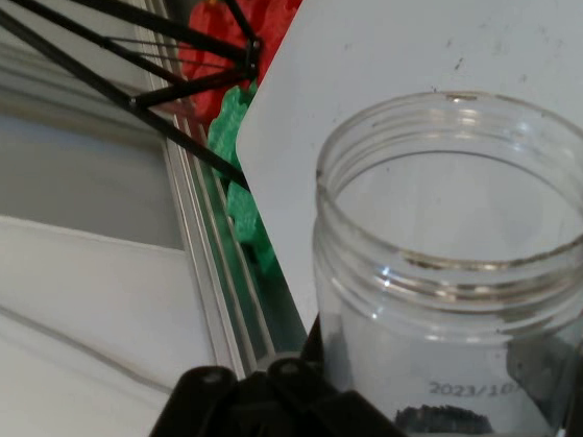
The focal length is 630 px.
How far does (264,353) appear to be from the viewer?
2.200ft

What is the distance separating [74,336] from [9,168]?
0.282 m

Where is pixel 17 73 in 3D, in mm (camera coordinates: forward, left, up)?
(910, 386, 204)

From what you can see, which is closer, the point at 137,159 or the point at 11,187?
the point at 11,187

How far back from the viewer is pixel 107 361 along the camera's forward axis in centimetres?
65.6

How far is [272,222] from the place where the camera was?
62.8cm

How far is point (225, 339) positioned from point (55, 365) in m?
0.170

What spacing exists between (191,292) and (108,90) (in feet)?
0.866

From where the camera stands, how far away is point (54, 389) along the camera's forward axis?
609 millimetres

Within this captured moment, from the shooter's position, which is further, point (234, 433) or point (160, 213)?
point (160, 213)

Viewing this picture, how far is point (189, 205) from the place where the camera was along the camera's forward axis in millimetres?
867

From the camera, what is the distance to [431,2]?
0.488m

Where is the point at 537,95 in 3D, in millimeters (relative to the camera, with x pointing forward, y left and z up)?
(382, -149, 75)

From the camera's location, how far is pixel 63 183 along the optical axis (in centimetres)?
85.4

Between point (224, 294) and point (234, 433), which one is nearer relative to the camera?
point (234, 433)

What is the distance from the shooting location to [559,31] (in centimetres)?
37.8

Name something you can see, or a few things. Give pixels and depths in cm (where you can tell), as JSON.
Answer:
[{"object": "foam blocks", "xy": [234, 101], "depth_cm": 89.6}, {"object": "clear jar", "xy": [462, 269]}]

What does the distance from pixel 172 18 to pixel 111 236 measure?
0.712 metres
